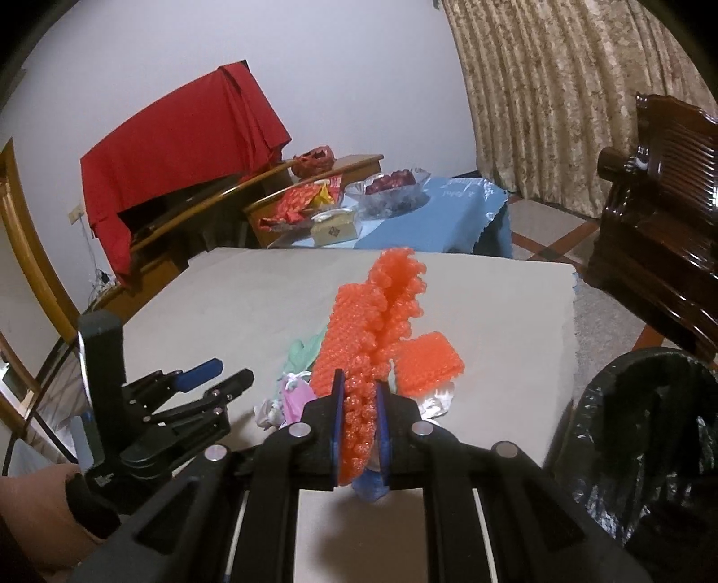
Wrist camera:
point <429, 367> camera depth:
24.7 centimeters.
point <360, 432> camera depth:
10.2 centimeters.
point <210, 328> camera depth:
54.9 centimeters.
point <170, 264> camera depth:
120.6 centimeters.
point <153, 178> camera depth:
102.9 centimeters.
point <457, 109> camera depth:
182.0 centimeters.
